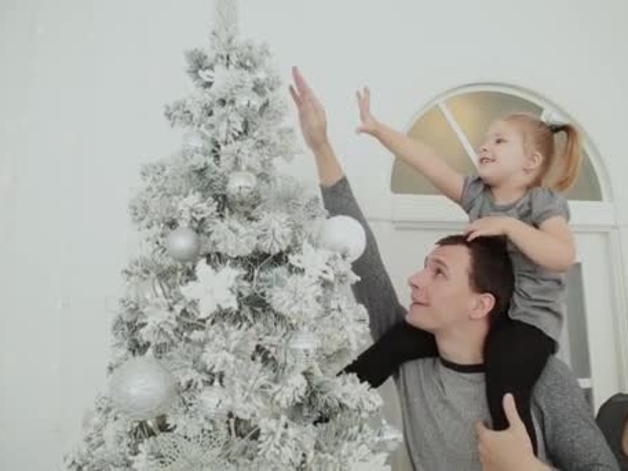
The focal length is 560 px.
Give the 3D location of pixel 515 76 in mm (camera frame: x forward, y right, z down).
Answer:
(2025, 737, -581)

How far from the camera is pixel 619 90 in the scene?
85.1 inches

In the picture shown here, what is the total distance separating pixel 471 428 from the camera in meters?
1.21

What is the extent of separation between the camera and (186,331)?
2.88ft

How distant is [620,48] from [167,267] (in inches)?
82.6

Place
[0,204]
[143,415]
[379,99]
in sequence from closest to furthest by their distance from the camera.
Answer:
[143,415], [0,204], [379,99]

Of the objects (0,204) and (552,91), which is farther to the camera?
(552,91)

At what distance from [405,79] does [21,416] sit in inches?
59.0

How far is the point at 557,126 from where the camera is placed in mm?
1460

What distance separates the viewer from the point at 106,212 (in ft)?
5.25

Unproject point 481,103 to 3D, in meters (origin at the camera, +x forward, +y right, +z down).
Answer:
(2.03, 0.61, -0.48)

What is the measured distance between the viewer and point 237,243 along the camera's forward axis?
2.83 ft

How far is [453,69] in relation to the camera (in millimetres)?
1956

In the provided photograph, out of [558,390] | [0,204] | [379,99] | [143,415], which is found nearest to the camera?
[143,415]

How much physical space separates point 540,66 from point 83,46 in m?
1.57

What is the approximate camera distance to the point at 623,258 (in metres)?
2.06

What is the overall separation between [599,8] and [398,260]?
4.46 feet

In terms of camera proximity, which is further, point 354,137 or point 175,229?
point 354,137

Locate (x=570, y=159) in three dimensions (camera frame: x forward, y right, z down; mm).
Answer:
(1459, 680, -203)

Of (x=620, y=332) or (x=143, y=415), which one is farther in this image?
(x=620, y=332)

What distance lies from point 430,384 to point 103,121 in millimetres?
1142

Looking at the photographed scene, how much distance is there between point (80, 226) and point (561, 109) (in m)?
1.70

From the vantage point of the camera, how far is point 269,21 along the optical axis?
1.78m
